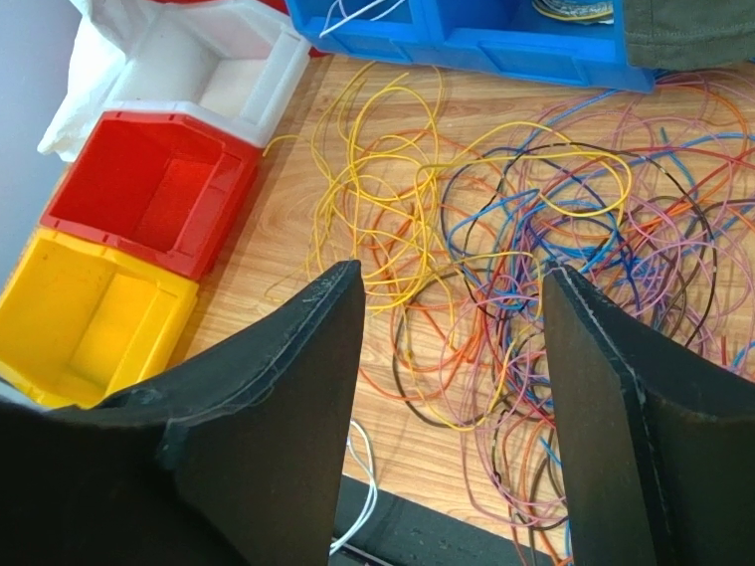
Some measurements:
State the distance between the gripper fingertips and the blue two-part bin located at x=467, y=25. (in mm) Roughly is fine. 339
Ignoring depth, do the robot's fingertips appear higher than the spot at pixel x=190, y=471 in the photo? yes
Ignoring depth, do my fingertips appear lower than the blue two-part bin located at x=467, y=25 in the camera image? yes
